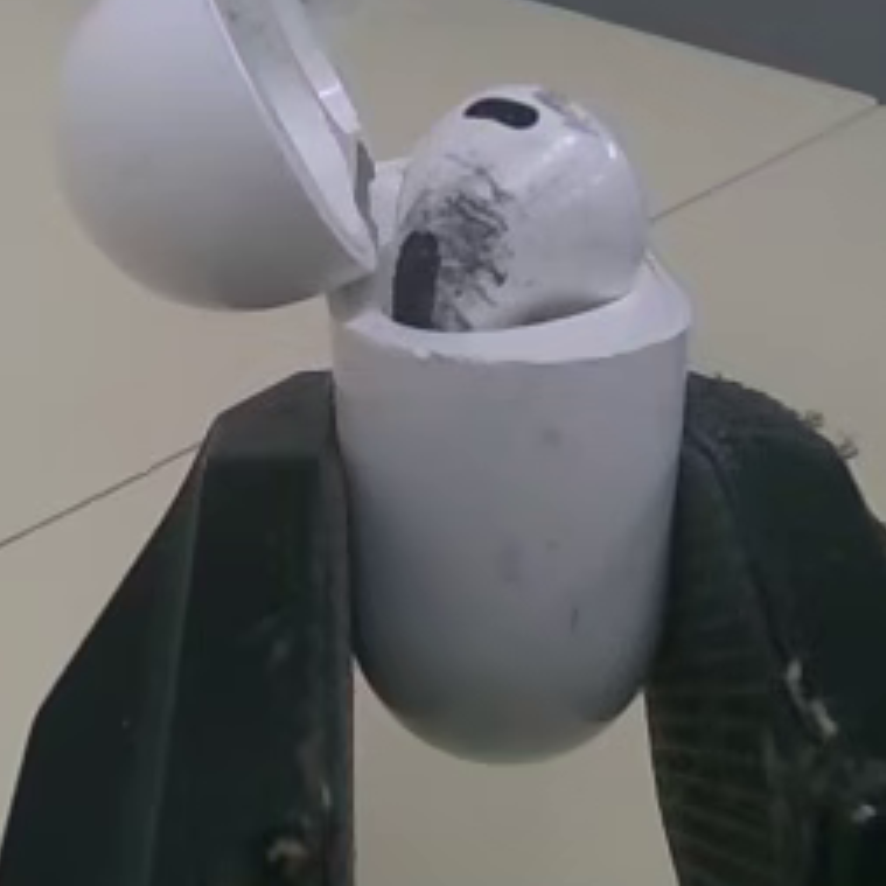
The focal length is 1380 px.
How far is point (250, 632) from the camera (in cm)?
6.5
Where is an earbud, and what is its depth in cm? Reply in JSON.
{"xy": [520, 194], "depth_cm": 7.3}
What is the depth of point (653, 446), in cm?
7.4
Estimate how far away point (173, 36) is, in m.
0.072
